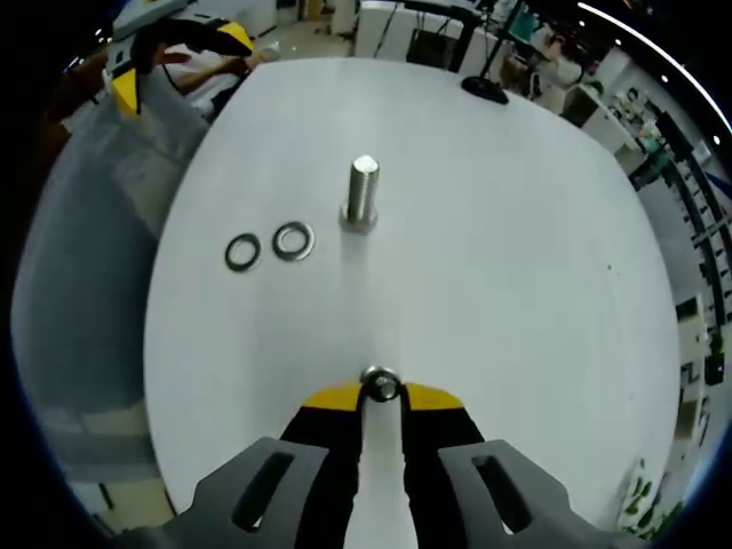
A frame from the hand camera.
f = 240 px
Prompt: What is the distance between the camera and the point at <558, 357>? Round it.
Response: 19 cm

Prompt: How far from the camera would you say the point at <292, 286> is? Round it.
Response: 18 cm

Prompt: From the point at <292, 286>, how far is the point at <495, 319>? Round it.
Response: 17 cm

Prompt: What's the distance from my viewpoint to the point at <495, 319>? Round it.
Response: 19 cm

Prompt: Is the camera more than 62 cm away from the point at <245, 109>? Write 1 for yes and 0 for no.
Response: 0

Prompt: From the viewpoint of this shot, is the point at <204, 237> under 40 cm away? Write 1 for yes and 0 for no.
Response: 1

